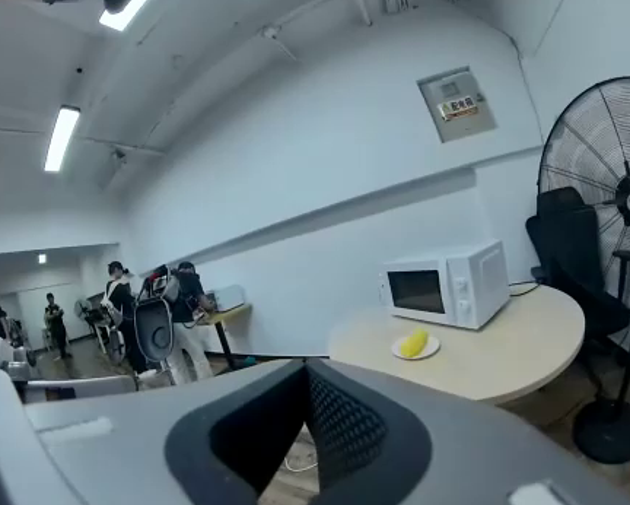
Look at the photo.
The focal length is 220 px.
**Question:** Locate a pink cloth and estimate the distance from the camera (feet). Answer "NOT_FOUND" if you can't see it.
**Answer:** NOT_FOUND

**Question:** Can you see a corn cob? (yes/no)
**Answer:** yes

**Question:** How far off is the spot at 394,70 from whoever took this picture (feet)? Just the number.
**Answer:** 4.7

